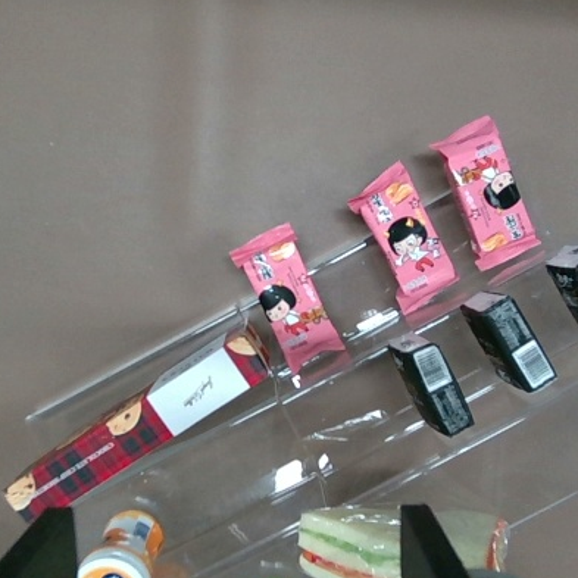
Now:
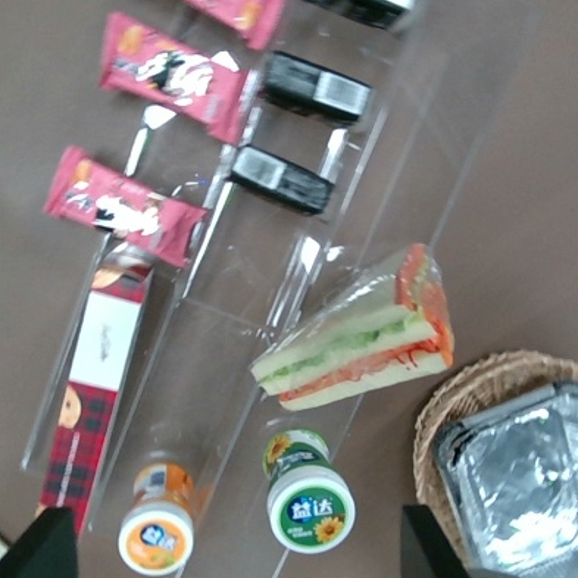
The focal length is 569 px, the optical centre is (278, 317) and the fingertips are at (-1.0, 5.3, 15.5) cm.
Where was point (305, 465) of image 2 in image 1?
out of view
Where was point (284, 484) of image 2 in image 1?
out of view
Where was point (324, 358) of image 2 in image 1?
[380, 562]
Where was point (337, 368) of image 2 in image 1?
out of view
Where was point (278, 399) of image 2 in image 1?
[302, 554]
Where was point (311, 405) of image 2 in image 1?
out of view
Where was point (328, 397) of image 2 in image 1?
out of view
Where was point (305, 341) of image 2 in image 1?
[374, 535]
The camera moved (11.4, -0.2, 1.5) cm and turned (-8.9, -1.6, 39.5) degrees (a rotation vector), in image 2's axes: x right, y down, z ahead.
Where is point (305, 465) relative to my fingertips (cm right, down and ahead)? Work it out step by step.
Same point in image 1: out of view, so can't triangulate
Depth ≈ 37.1 cm
Right of the camera = (x - centre x) * depth / focal length = (305 - 278) * 37.1 / 569 = 1.8 cm
Down from the camera = (y - centre y) * depth / focal length = (465 - 317) * 37.1 / 569 = 9.6 cm
Offset = (right, down, depth) - fingertips = (1.8, 9.6, 37.1) - (-1.0, 5.3, 15.5) = (2.8, 4.3, 21.6) cm
Between the fingers? no
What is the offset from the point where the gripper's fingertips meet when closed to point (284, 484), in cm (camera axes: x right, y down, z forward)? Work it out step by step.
Same point in image 1: out of view, so can't triangulate
Depth ≈ 35.9 cm
Right of the camera = (x - centre x) * depth / focal length = (284 - 278) * 35.9 / 569 = 0.4 cm
Down from the camera = (y - centre y) * depth / focal length = (484 - 317) * 35.9 / 569 = 10.5 cm
Offset = (right, down, depth) - fingertips = (0.4, 10.5, 35.9) - (-1.0, 5.3, 15.5) = (1.4, 5.2, 20.4) cm
Between the fingers? no
